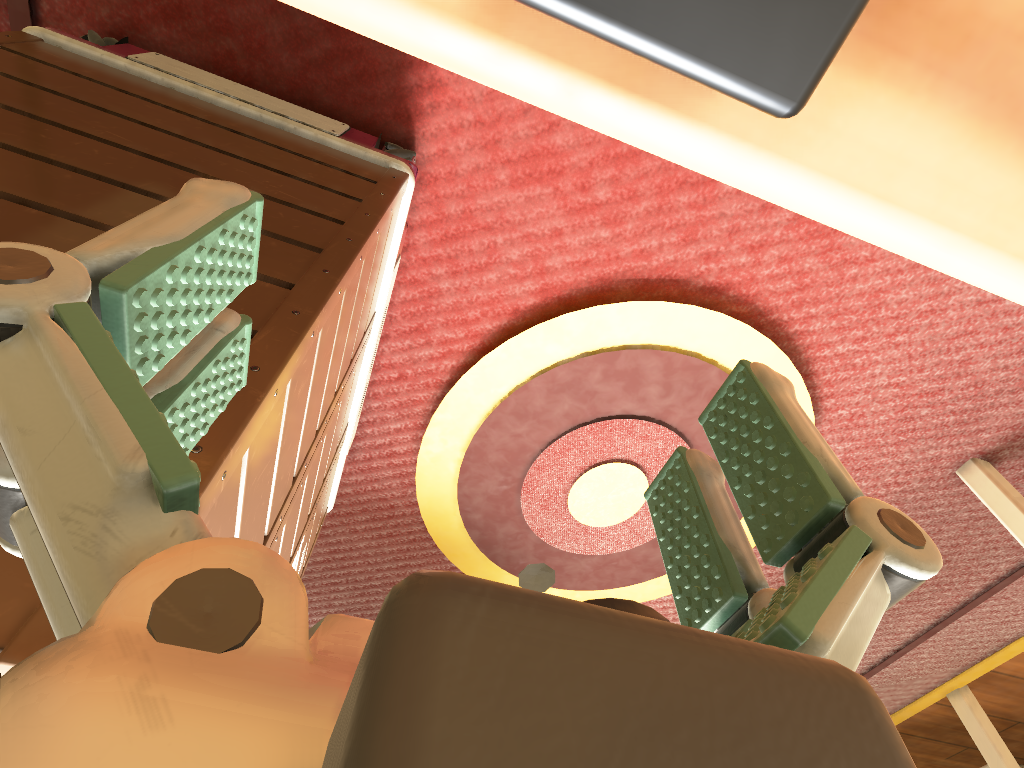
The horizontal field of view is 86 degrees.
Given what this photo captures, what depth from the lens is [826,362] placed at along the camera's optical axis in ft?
3.687

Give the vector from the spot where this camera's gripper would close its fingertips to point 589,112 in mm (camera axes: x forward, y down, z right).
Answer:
(25, -77, 29)

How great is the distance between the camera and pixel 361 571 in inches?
61.40

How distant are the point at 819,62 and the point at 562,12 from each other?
0.052m

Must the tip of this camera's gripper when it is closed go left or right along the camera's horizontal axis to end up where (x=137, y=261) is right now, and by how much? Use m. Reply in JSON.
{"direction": "left", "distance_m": 0.049}

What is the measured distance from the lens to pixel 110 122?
1.866ft

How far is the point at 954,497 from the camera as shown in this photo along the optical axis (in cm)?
134.1

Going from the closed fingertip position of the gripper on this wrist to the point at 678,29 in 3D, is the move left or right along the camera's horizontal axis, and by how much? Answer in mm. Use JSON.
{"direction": "right", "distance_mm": 38}

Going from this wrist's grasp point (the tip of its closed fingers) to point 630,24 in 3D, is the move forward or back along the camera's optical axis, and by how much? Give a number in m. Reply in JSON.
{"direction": "back", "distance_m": 0.031}

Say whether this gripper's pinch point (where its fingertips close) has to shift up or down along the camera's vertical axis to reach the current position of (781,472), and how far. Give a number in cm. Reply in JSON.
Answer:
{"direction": "down", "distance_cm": 2.1}

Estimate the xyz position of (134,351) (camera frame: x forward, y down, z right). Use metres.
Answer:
(0.082, -0.005, -0.057)

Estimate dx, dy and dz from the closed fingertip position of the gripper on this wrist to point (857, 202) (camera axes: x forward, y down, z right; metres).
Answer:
(0.036, -0.054, 0.115)

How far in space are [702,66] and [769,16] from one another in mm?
14

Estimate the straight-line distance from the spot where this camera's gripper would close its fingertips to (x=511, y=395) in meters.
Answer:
0.998

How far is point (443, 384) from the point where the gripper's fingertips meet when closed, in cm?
104.9

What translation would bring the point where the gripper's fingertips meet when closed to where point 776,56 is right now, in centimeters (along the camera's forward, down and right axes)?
(-2.8, -6.1, 5.8)

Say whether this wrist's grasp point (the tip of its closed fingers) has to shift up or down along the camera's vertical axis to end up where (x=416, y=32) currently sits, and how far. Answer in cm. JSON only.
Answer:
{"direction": "up", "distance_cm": 9.2}

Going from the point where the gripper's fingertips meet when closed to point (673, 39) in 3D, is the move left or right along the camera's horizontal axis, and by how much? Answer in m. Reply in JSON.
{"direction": "right", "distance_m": 0.038}

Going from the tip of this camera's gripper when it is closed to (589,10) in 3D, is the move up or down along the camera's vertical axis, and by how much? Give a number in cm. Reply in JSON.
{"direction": "up", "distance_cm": 6.8}

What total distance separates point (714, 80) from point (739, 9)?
1.2 cm
